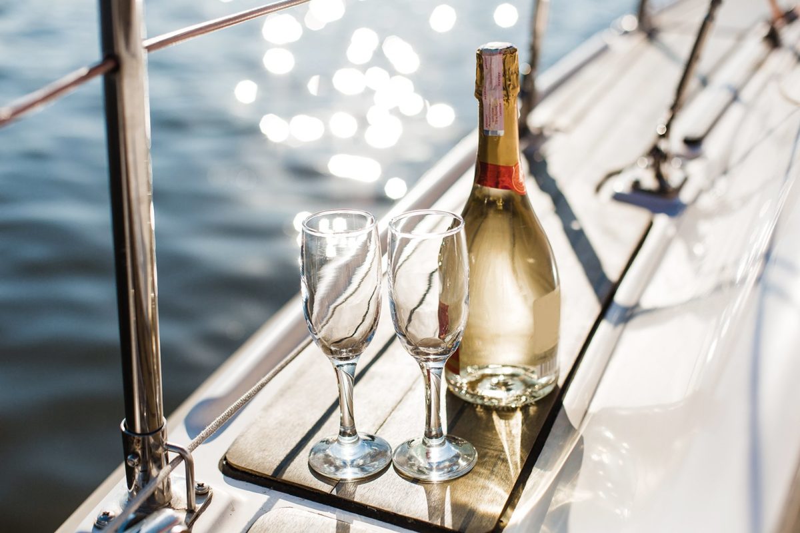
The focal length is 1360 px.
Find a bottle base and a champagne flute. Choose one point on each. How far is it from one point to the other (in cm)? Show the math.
Bottle base: pixel (501, 385), depth ≈ 111.9 cm
Champagne flute: pixel (343, 327), depth ≈ 97.4 cm
Offset across the image ≈ 13.6 cm
Depth offset = 111.9 − 97.4 = 14.5 cm
Total distance = √(offset across the image² + depth offset²) = √(13.6² + 14.5²) = 19.9 cm
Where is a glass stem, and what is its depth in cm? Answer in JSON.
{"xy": [345, 400], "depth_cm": 101.2}
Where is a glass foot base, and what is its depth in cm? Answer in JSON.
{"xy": [349, 457], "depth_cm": 104.8}
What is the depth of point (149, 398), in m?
0.947
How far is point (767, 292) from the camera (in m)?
1.103
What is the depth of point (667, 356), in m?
1.175
